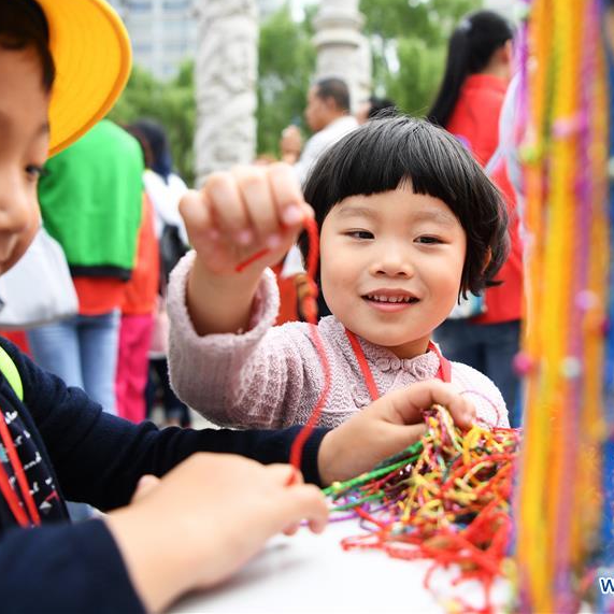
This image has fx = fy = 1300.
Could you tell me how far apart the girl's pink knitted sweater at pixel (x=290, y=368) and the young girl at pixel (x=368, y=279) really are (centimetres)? 12 centimeters
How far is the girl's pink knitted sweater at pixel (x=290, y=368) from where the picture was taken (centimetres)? 134 centimeters
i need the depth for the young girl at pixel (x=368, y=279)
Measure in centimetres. 135 centimeters
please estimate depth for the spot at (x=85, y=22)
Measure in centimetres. 109 centimeters
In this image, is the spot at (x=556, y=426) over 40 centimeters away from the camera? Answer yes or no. yes
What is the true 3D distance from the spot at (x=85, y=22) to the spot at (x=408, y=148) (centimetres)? 41 centimeters
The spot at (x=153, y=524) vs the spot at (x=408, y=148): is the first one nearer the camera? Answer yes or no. yes
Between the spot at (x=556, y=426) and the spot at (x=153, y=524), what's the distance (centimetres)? 28 centimeters
